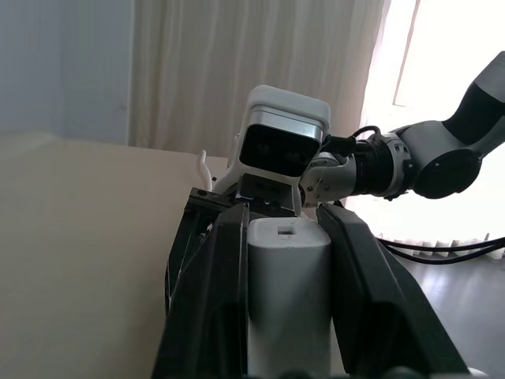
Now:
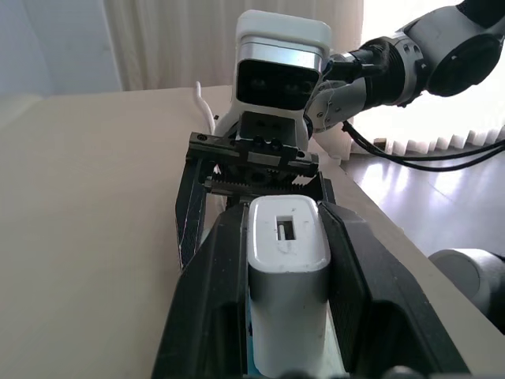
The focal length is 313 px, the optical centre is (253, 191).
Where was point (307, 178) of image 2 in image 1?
hidden
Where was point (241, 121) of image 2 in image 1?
[242, 181]
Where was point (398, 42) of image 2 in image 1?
[390, 141]
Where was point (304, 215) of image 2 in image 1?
moved
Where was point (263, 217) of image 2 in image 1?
moved
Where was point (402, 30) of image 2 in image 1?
[395, 132]
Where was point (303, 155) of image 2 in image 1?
hidden
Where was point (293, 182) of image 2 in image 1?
hidden
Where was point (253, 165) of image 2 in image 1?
hidden
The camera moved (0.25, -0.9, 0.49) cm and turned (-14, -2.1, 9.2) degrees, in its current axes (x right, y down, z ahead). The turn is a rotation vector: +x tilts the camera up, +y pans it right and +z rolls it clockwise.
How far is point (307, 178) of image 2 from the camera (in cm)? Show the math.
Same point in image 1: hidden, so can't triangulate
Depth ≈ 19.9 cm
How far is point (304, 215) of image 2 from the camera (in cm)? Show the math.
Same point in image 1: it moved, so can't triangulate
Depth ≈ 9.2 cm
